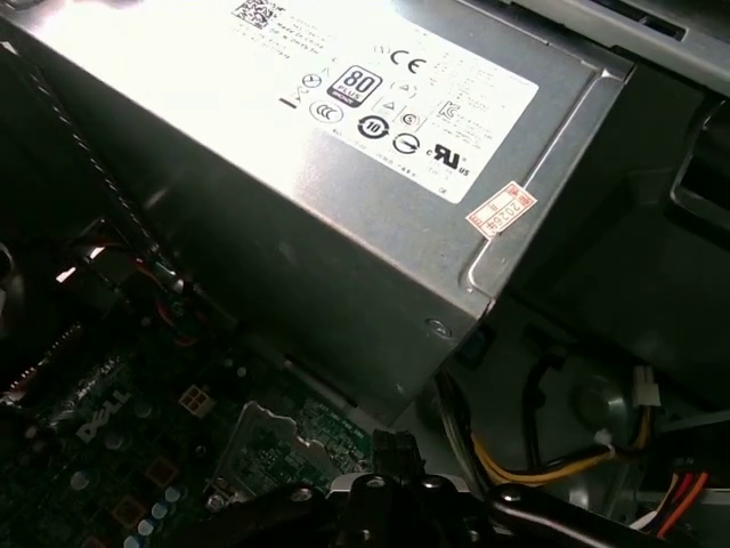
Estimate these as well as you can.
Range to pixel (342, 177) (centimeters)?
Its depth is about 9.2 cm.
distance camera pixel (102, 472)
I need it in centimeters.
Roughly 19.0 cm from the viewpoint.
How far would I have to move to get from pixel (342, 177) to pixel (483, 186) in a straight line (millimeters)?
Around 29 mm.
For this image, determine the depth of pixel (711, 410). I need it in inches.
8.5 in or so.
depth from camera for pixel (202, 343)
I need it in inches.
About 8.5 in from the camera.
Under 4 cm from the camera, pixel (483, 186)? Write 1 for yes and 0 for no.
0
